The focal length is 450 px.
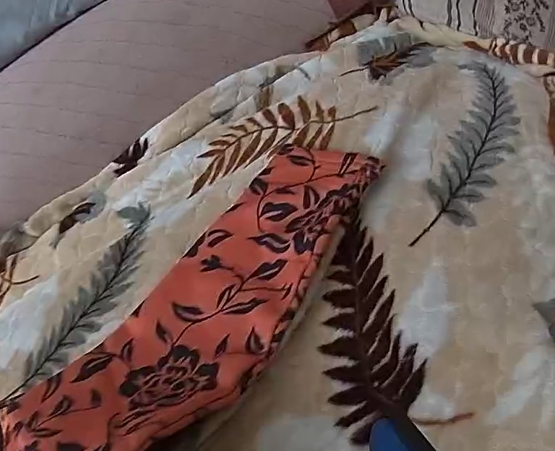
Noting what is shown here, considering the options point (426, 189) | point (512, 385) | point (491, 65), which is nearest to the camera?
point (512, 385)

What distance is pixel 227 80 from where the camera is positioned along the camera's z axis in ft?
1.777

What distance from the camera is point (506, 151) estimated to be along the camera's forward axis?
343mm

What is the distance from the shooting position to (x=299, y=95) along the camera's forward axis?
503 mm

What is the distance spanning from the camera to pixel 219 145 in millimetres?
487

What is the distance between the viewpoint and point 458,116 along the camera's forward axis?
396 millimetres

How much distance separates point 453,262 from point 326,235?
94 mm

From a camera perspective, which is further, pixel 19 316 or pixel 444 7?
pixel 444 7

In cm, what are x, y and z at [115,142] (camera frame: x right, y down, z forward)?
(-20.3, -11.1, 53.4)

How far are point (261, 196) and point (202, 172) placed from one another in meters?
0.108

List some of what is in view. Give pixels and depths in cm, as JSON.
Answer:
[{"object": "quilt", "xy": [535, 293], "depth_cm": 24.7}]

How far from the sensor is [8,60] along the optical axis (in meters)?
0.547

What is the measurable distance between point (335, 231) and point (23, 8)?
554mm

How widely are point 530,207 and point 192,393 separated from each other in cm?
27.5

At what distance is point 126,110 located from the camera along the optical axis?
52.6cm

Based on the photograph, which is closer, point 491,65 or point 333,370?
point 333,370

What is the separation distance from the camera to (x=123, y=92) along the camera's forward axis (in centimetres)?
52.1

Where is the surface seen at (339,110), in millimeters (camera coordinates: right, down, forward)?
(67, -120, 450)
